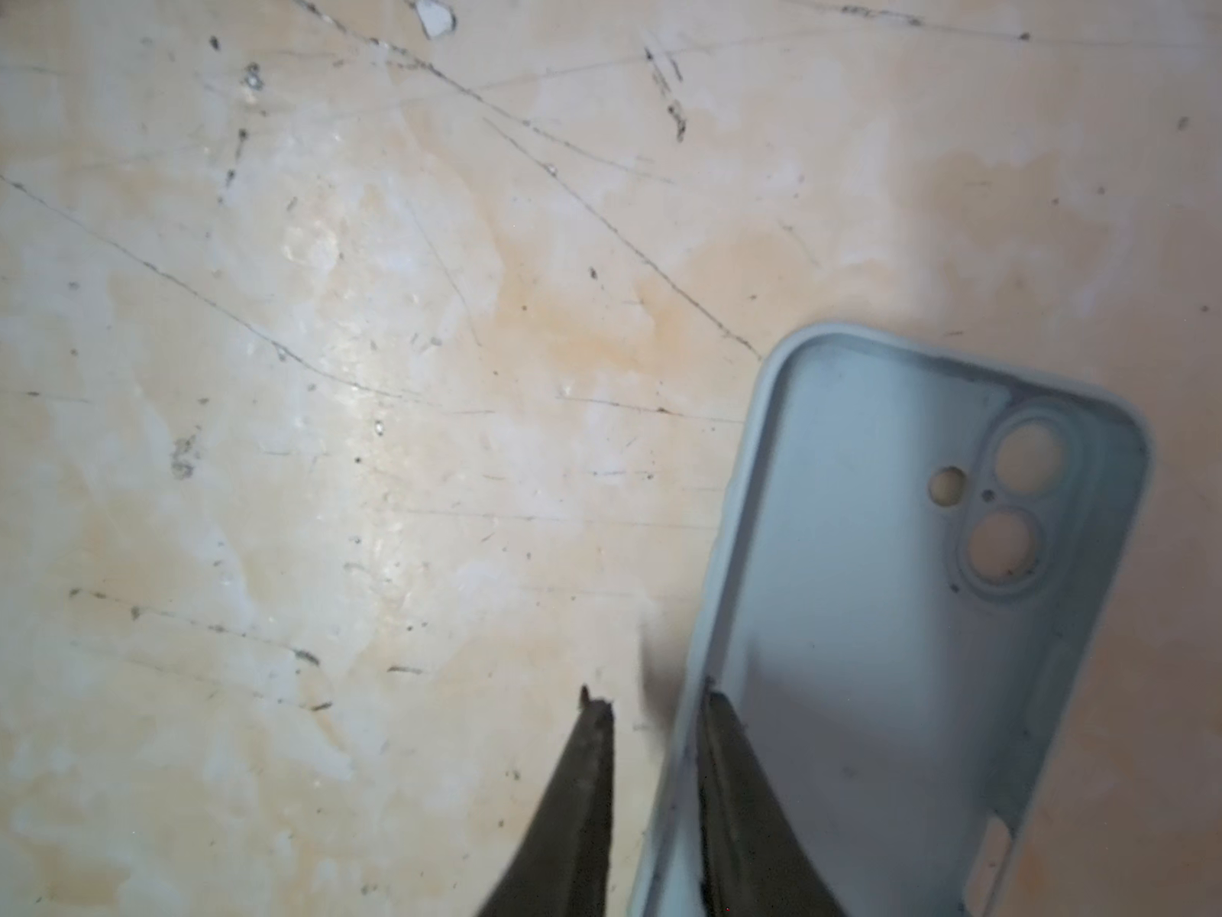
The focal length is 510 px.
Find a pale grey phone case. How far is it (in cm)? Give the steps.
Pixel: (896, 666)
Opposite edges: (701, 609), (1065, 705)
Size in pixels = sqrt((1065 - 701)**2 + (705 - 609)**2) = 376 px
Real size ~ 8.3 cm
Distance = focal length * real size / size in pixels = 510 * 8.3 / 376 = 11.3 cm
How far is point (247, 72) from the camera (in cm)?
9.5
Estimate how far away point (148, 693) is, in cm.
11.1
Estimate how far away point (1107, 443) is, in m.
0.10
